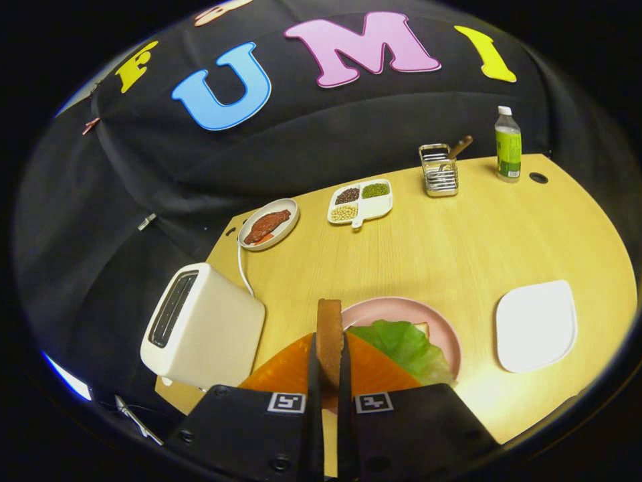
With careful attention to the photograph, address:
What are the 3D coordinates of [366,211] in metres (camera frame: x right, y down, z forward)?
(0.099, -0.076, 0.472)

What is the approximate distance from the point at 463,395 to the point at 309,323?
0.268 metres

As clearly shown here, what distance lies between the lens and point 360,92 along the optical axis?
442mm

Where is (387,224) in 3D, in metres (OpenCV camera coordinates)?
(0.135, -0.039, 0.431)

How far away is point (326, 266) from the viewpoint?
420 millimetres

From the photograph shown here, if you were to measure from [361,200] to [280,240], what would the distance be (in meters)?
0.229

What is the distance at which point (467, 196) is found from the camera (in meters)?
0.385

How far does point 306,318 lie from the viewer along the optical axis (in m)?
0.347

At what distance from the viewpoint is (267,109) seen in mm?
508

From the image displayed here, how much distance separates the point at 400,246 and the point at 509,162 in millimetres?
340

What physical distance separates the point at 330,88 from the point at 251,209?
22.57 inches

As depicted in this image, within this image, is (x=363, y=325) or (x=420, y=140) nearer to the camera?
(x=363, y=325)

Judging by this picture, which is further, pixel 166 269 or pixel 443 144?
pixel 166 269

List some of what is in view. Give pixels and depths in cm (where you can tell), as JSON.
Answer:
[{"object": "white slot toaster", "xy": [201, 328], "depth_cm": 24.0}, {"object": "round pink plate", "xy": [445, 328], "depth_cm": 22.0}, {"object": "light wooden tabletop", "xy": [435, 254], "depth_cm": 32.8}, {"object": "ruffled green lettuce leaf", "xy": [405, 345]}, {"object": "square white tray", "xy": [535, 325]}]

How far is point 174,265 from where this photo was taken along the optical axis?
867mm

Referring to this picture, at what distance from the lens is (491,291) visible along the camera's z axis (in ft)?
0.768

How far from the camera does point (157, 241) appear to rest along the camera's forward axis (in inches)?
32.07
